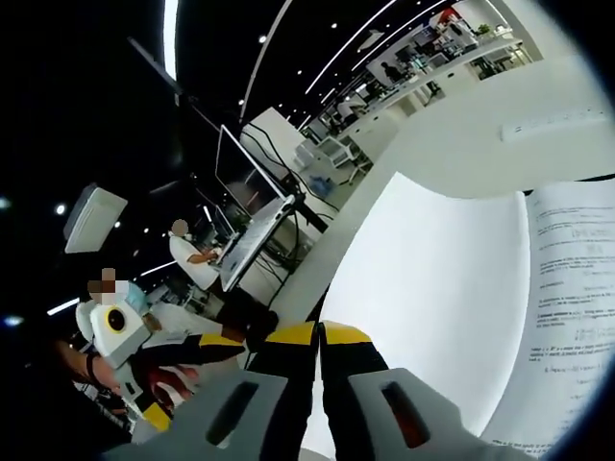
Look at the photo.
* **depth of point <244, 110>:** 3.55 m.
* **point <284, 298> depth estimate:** 0.44 m.
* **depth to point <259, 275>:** 1.66 m.
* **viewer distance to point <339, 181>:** 3.52 m.
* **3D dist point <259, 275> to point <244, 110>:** 3.70 m.
